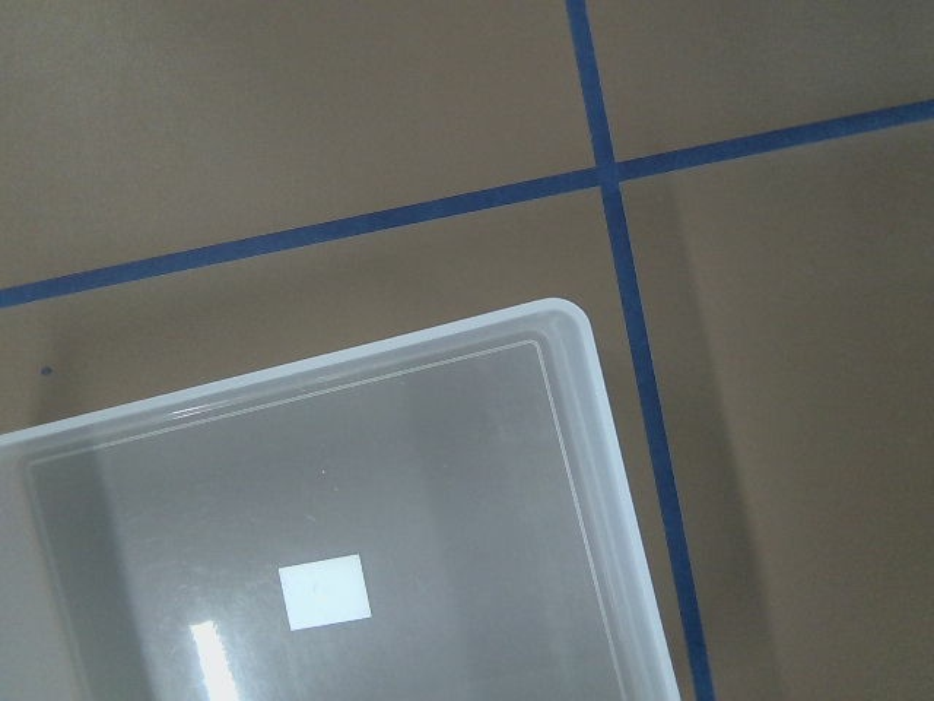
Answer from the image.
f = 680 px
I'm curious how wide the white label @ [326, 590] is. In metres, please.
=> 0.045 metres
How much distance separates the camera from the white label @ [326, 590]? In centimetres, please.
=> 37.2 centimetres
